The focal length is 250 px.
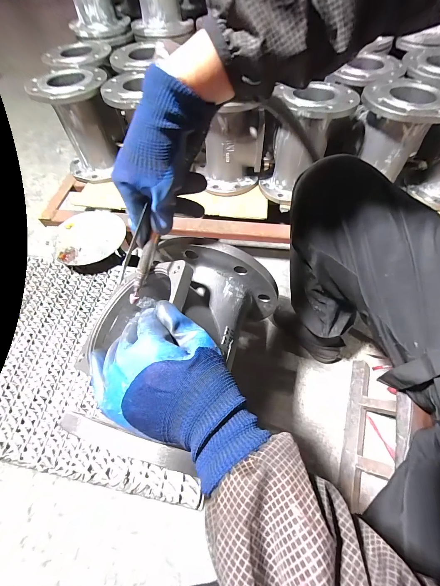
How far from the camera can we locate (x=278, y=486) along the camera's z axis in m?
0.147

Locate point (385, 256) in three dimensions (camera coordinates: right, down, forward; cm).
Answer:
(22.3, -4.9, 34.2)

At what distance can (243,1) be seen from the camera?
170mm

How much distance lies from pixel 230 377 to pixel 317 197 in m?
0.313

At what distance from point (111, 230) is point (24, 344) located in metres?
0.293

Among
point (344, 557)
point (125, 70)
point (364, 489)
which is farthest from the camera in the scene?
point (125, 70)

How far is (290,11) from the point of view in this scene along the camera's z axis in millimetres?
174

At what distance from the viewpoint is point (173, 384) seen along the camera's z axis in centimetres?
19.1

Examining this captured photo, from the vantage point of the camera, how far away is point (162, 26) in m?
0.824

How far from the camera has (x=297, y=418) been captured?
0.590 metres

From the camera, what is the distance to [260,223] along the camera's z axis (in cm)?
74.9

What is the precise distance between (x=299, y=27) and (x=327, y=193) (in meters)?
0.232

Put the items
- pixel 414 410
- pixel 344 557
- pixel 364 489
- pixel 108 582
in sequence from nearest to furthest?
pixel 344 557 → pixel 414 410 → pixel 108 582 → pixel 364 489

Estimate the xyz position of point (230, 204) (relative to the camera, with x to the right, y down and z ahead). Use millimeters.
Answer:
(37, -305, 878)

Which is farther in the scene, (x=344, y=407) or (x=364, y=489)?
(x=344, y=407)

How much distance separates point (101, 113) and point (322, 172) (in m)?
0.779

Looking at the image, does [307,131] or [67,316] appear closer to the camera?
[67,316]

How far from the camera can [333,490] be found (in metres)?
0.172

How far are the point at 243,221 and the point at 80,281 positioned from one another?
0.464 metres

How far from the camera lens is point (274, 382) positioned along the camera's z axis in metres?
0.626

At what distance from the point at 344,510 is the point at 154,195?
0.963 ft

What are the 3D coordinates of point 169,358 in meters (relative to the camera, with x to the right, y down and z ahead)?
(-0.039, 0.050, 0.196)

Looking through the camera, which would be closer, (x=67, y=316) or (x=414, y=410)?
(x=414, y=410)
